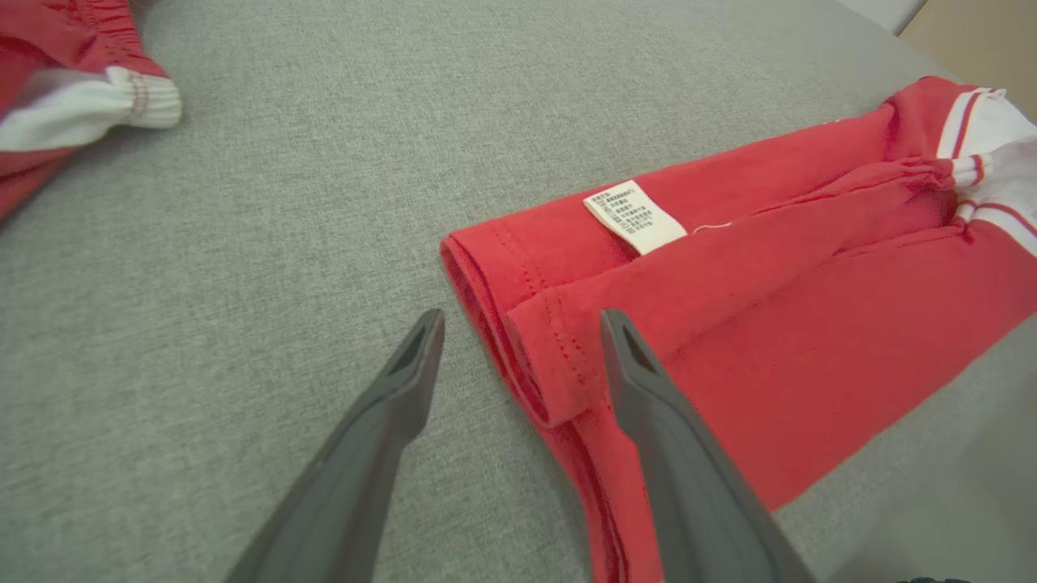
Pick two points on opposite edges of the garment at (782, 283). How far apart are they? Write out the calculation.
Physical size ~ 13.1 cm
Endpoints: (719, 154), (861, 445)
Apparent size = sqrt((861 - 719)**2 + (445 - 154)**2) = 324 px
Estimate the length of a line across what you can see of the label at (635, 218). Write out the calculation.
Physical size ~ 2.9 cm
Endpoints: (605, 190), (663, 244)
Apparent size = sqrt((663 - 605)**2 + (244 - 190)**2) = 79 px
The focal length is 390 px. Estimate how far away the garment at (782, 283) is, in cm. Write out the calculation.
Distance = focal length * physical size / apparent size = 390 * 13.1 / 324 = 15.8 cm
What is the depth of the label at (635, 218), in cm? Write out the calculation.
Distance = focal length * physical size / apparent size = 390 * 2.9 / 79 = 14.3 cm
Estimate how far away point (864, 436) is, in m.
0.141
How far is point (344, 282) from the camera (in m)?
0.121
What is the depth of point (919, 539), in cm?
13.4
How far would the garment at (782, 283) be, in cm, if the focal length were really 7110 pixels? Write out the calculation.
Distance = focal length * physical size / apparent size = 7110 * 13.1 / 324 = 287.5 cm
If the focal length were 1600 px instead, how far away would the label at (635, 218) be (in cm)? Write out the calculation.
Distance = focal length * physical size / apparent size = 1600 * 2.9 / 79 = 58.7 cm
